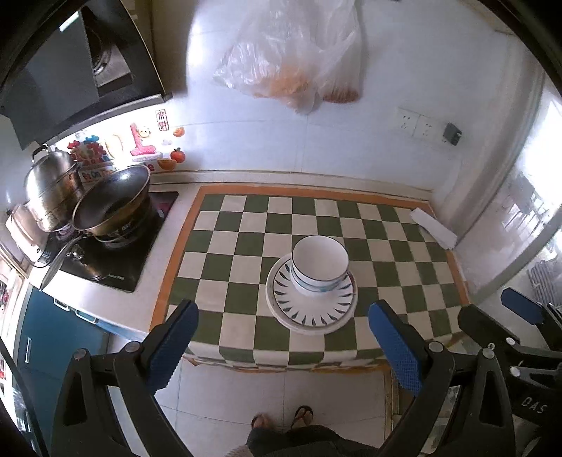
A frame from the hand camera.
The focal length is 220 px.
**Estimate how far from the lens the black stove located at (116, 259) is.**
20.2 inches.

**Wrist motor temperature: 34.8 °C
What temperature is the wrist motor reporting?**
The wrist motor is reporting 34.8 °C.

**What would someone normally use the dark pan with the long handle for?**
Frying or cooking food

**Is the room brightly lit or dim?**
The room is brightly lit, with the walls and floor looking quite pale.

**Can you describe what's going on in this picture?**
This is a wide-angle view of a kitchen, with a checkered cloth spread over a surface against a white wall and white dishes set in the middle of it. Cookware sits around a black cooktop on the left, and plastic bags hang on the wall above. Black gripper parts frame the bottom of the view, and a person's feet show on the tiled floor.

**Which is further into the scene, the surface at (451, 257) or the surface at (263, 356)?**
The surface at (451, 257).

